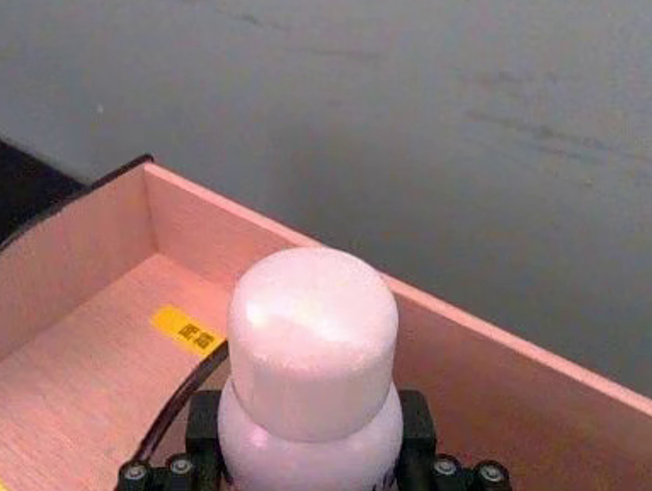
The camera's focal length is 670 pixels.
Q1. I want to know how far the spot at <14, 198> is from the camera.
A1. Maybe 524 mm.

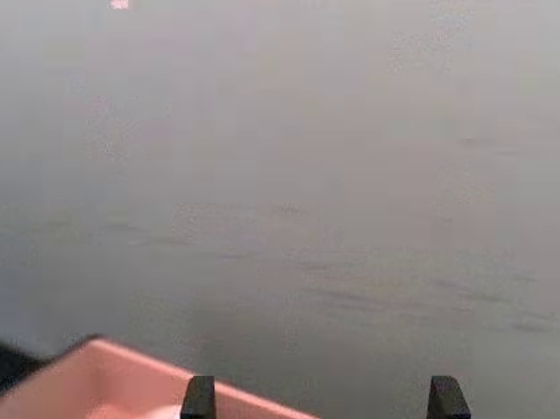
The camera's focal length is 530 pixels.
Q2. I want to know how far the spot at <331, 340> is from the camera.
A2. Maybe 389 mm.

